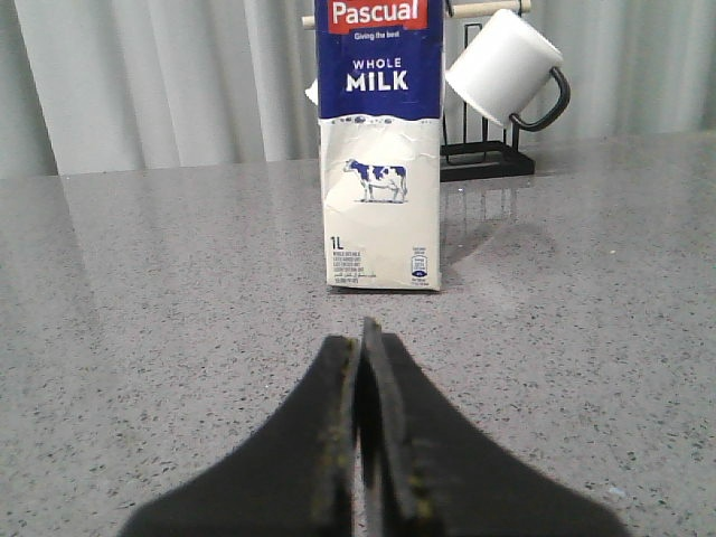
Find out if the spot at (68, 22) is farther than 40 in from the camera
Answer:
No.
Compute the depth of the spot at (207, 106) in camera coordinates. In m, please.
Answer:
0.741 m.
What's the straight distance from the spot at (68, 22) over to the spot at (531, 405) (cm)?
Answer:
71.4 cm.
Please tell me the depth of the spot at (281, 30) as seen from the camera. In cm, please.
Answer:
71.1 cm.
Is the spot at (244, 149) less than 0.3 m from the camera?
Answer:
No.
